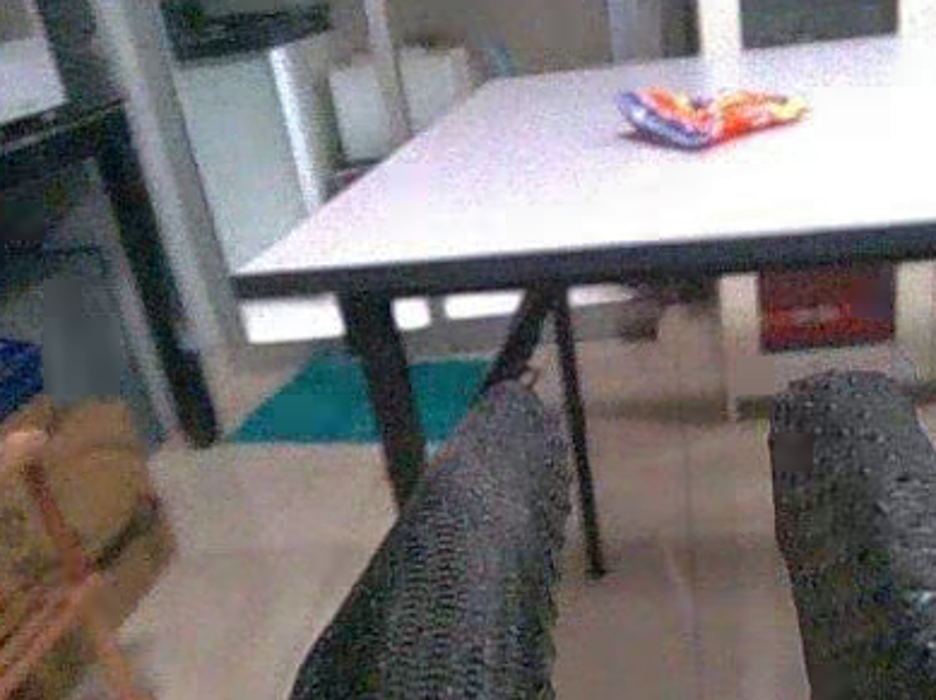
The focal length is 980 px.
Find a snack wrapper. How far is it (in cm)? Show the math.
Position in the image: (670, 116)
Opposite edges: (626, 117), (792, 122)
Span in pixels = sqrt((792 - 626)^2 + (122 - 117)^2) = 166 px
Real span: about 12.4 cm
Depth = focal length * real span / span in pixels = 980 * 12.4 / 166 = 73.2 cm
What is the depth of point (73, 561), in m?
0.963
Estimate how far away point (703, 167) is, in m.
0.654
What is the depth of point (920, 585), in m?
0.066
